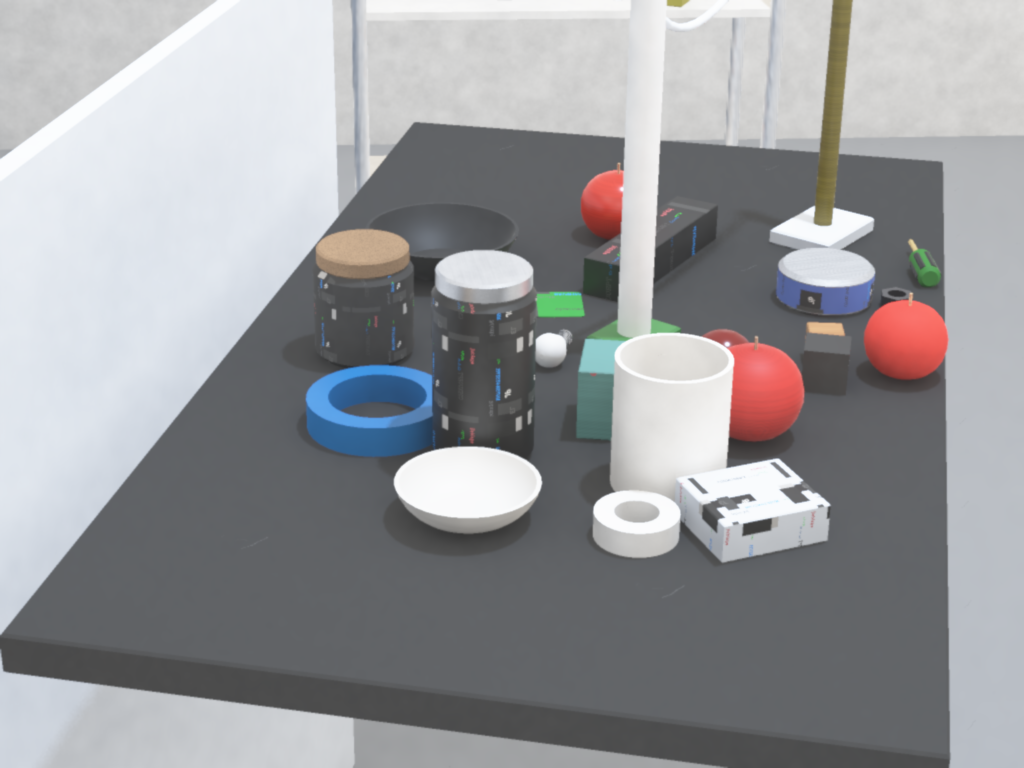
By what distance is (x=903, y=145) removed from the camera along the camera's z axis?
4.965 metres

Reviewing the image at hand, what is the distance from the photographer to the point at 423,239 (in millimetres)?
1783

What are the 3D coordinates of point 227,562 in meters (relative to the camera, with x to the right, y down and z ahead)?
(-0.192, 0.120, 1.274)

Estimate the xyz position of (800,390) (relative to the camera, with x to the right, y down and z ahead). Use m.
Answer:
(0.217, 0.005, 1.419)

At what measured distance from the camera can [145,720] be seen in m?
1.745

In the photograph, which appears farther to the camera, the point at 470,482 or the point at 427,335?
the point at 427,335

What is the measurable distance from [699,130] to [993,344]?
1372 millimetres

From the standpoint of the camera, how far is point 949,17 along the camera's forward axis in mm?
4895

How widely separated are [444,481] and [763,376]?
0.251 m

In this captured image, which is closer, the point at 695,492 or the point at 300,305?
the point at 695,492

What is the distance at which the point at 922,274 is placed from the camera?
171.1cm

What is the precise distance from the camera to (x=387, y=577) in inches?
49.58

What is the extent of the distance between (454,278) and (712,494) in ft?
0.776

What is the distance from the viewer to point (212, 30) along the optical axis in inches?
68.57

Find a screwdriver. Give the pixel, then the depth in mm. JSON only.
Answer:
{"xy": [924, 267], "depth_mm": 1711}

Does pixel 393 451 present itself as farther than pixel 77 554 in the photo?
Yes

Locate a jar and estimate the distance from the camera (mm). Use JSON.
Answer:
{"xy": [484, 352], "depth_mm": 1345}

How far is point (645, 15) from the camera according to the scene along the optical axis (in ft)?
4.784

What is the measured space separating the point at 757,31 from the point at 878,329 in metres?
3.475
